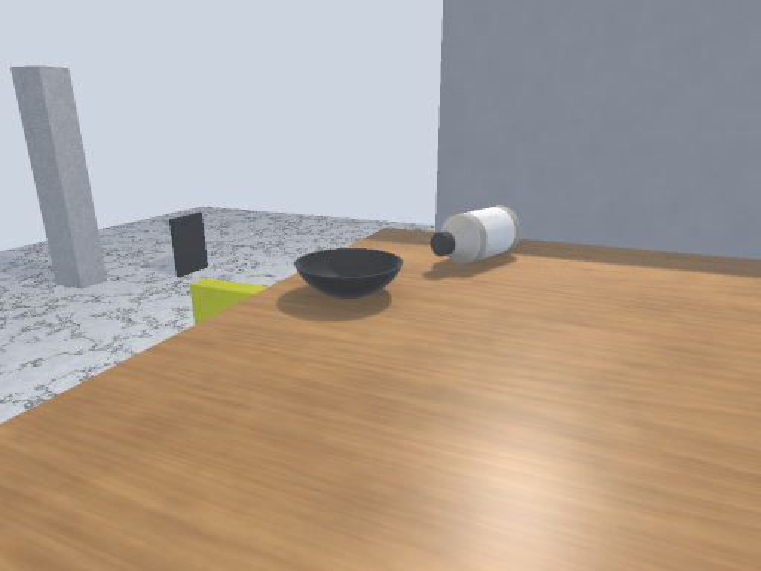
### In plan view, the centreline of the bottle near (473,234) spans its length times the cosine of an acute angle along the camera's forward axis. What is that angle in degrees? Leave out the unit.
46

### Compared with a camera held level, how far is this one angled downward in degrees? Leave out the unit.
18

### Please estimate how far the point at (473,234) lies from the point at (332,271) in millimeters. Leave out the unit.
186

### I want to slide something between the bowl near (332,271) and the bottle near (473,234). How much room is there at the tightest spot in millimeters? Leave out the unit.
76

